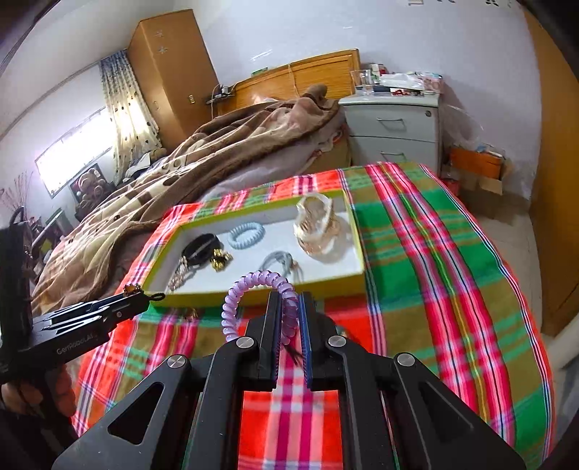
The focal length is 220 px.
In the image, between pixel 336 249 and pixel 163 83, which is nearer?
pixel 336 249

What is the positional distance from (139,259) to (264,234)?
27.2 centimetres

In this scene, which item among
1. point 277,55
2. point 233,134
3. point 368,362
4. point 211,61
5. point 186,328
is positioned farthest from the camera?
point 211,61

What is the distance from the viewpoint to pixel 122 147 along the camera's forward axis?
1773 millimetres

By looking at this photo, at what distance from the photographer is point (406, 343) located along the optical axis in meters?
0.151

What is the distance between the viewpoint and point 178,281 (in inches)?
11.17

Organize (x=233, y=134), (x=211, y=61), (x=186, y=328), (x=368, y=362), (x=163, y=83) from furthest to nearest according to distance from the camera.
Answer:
(x=211, y=61), (x=163, y=83), (x=233, y=134), (x=186, y=328), (x=368, y=362)

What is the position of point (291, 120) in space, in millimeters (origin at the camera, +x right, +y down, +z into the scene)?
(16, -514, 833)

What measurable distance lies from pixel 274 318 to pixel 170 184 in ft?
2.965

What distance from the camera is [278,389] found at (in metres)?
0.153

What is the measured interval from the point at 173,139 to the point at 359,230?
7.461 ft

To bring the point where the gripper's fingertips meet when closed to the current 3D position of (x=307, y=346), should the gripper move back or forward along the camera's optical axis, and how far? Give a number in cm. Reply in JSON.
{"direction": "back", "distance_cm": 5.2}

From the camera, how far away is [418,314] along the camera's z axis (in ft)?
0.542

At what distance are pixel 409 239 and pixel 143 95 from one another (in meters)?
2.836

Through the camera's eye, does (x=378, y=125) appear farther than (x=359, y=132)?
No

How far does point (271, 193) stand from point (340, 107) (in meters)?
0.663

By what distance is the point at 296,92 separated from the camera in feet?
3.974

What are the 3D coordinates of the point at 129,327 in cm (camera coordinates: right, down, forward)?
(-22.6, 11.9, 24.0)

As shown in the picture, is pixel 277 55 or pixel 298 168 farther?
pixel 277 55

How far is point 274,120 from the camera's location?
3.293ft

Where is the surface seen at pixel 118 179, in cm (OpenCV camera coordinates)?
(-178.9, -67.0, 178.0)

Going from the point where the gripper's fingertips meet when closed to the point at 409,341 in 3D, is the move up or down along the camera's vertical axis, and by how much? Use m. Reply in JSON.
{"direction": "down", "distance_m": 0.045}

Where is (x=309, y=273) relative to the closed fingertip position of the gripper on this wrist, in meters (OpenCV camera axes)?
(0.022, -0.003, 0.109)

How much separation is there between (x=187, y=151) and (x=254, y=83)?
2.555 feet

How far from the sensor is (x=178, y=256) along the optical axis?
1.100 ft

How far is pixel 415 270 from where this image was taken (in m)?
0.198

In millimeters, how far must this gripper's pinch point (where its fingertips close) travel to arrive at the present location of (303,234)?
119
